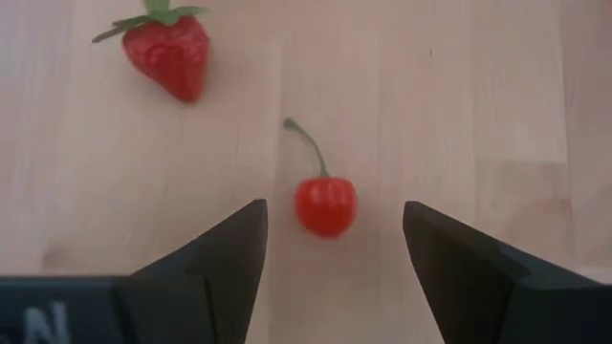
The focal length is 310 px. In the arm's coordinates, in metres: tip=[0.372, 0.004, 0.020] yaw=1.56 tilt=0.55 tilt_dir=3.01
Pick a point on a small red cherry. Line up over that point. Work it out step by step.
Small red cherry: at (326, 204)
Where the gripper would land: (330, 222)
Error right in the picture ≈ -0.001 m
Error up in the picture ≈ 0.007 m
Picture right, in the arm's axes = (cos(yaw), sin(yaw)) = (cos(1.56), sin(1.56)) = (0.011, 1.000)
Picture up, in the arm's axes = (-sin(yaw), cos(yaw)) = (-1.000, 0.011)
Move = error right · picture right + error up · picture up = -0.001 · (0.011, 1.000) + 0.007 · (-1.000, 0.011) = (-0.007, -0.001) m
Target = tip + move = (0.372, 0.004) + (-0.007, -0.001) = (0.365, 0.003) m
Distance to move = √((-0.007)² + (-0.001)²) = 0.007 m
Lined up before moving (within 0.02 m)? 0.007 < 0.02, so yes
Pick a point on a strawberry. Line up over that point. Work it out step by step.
Strawberry: at (171, 53)
Where the gripper would land: (330, 222)
Error right in the picture ≈ -0.062 m
Error up in the picture ≈ 0.063 m
Picture right, in the arm's axes = (cos(yaw), sin(yaw)) = (cos(1.56), sin(1.56)) = (0.011, 1.000)
Picture up, in the arm's axes = (-sin(yaw), cos(yaw)) = (-1.000, 0.011)
Move = error right · picture right + error up · picture up = -0.062 · (0.011, 1.000) + 0.063 · (-1.000, 0.011) = (-0.064, -0.061) m
Target = tip + move = (0.372, 0.004) + (-0.064, -0.061) = (0.308, -0.057) m
Distance to move = √((-0.064)² + (-0.061)²) = 0.088 m
Lined up before moving (within 0.02 m)? 0.088 ≥ 0.02, so no
